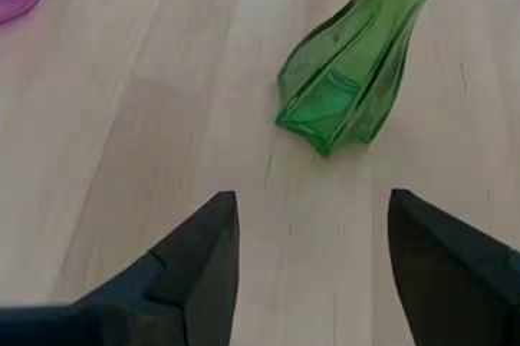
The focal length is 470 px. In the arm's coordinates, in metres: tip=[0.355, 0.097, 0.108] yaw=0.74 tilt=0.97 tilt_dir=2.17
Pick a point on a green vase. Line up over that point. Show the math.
Green vase: pixel (372, 39)
Where the gripper would land: (233, 324)
Gap right in the picture ~ 0.045 m
Gap up in the picture ~ 0.105 m
Picture right, in the arm's axes = (cos(yaw), sin(yaw)) = (cos(0.74), sin(0.74)) = (0.738, 0.674)
Picture up, in the arm's axes = (-sin(yaw), cos(yaw)) = (-0.674, 0.738)
Move = gap right * picture right + gap up * picture up = 0.045 * (0.738, 0.674) + 0.105 * (-0.674, 0.738) = (-0.038, 0.108) m
Goal = tip + move = (0.355, 0.097) + (-0.038, 0.108) = (0.317, 0.205) m
Distance to move = sqrt((-0.038)**2 + 0.108**2) = 0.114 m
Lined up before moving (within 0.02 m)? 0.114 >= 0.02, so no
